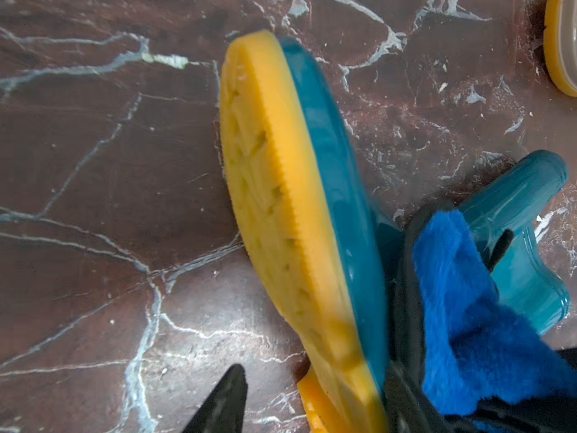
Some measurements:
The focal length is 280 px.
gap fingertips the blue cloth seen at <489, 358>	7.2 cm.
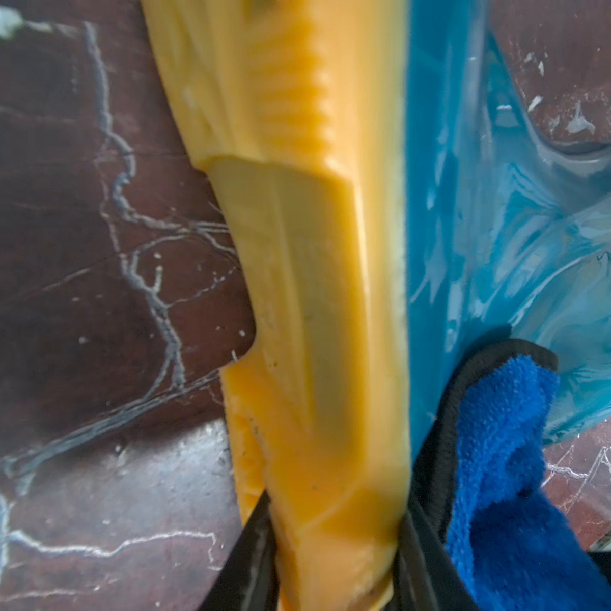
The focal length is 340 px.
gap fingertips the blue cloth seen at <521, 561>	5.5 cm.
